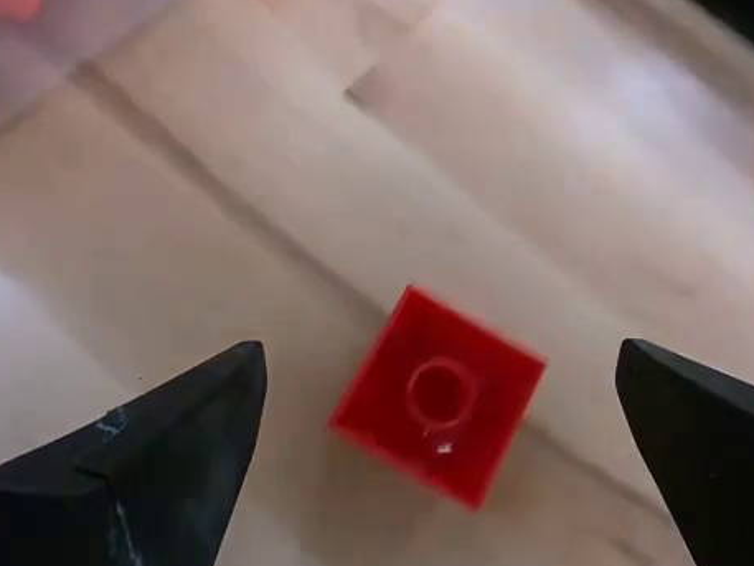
the small red block at column 439, row 393 side-to-side offset from the fingertips	Left: 4mm
vertical error from the tool axis to the small red block at column 439, row 393, wrist view	Down: 3mm
